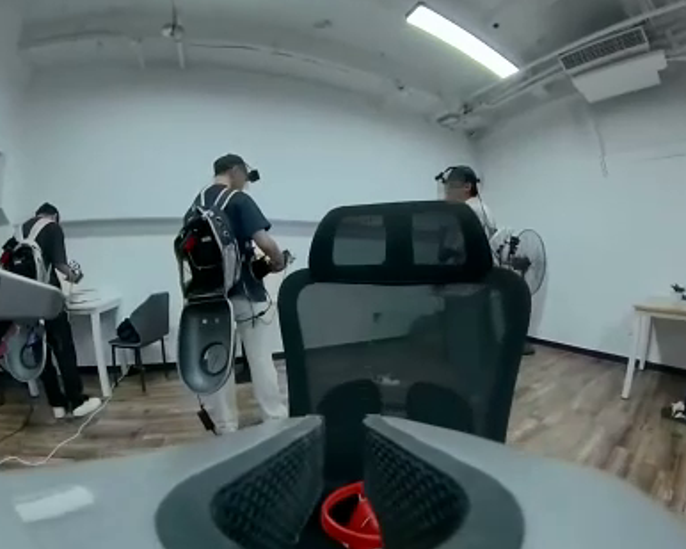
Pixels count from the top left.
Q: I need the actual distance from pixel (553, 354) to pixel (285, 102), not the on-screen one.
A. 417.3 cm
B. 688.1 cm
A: A. 417.3 cm
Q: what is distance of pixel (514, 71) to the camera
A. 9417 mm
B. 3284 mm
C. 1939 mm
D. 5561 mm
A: C. 1939 mm
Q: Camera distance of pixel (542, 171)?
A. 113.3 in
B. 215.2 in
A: A. 113.3 in
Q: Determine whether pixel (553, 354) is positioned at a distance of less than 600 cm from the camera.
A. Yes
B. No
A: A. Yes
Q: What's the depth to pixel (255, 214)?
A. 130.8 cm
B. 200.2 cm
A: A. 130.8 cm
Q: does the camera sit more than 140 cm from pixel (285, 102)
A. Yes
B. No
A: A. Yes
